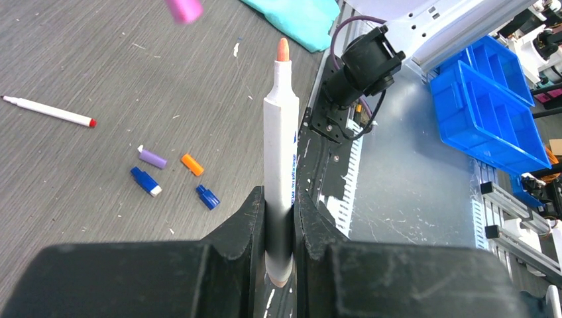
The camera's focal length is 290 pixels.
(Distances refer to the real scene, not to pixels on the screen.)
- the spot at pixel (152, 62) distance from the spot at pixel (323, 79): 30.3 cm
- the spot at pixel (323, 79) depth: 54.7 cm
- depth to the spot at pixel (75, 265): 3.3 cm
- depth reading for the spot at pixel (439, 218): 57.4 cm
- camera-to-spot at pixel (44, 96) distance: 31.4 cm
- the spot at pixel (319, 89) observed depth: 53.1 cm
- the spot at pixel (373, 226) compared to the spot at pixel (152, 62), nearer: the spot at pixel (152, 62)
